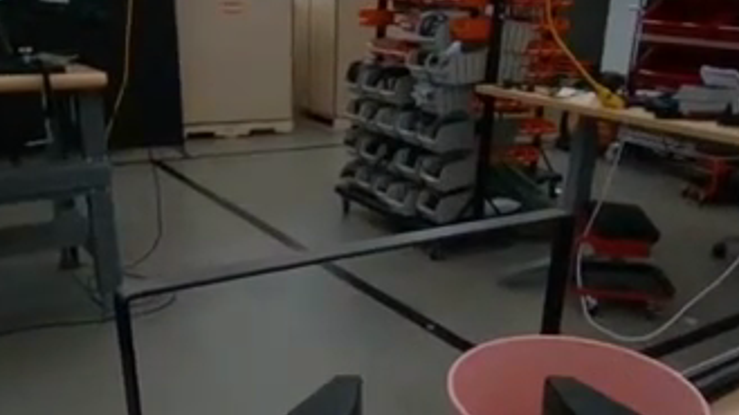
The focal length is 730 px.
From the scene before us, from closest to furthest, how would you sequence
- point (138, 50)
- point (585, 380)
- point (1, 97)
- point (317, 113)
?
point (585, 380) → point (1, 97) → point (138, 50) → point (317, 113)

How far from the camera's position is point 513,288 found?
3.13m

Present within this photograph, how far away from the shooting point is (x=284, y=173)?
4.71 meters

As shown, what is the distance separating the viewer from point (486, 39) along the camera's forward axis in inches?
133.57

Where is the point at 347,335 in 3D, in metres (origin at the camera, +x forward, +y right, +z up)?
(2.588, -0.079, -0.461)

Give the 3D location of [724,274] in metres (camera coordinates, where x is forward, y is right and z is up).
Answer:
(3.174, 1.593, -0.300)

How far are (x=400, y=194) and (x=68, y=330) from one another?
1.75m

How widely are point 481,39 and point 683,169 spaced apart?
7.395ft

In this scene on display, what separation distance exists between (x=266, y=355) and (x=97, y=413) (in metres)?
0.57

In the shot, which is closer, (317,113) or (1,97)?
(1,97)

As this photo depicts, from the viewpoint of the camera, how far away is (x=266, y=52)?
532.8 cm

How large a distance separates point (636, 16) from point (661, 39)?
0.29 metres

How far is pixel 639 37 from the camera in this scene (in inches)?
200.88

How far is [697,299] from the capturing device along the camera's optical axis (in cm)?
296.5

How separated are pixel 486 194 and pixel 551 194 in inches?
20.90

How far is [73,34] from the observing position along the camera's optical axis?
2849 millimetres

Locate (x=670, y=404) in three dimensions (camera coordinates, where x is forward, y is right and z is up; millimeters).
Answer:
(235, 102, -66)

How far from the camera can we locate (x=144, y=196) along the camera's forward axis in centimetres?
409.8

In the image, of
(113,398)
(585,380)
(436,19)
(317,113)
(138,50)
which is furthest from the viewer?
(317,113)

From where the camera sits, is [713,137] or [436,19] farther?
[436,19]

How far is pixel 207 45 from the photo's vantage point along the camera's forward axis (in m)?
5.05

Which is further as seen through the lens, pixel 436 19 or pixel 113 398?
pixel 436 19

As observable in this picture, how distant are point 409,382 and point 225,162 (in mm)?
2981
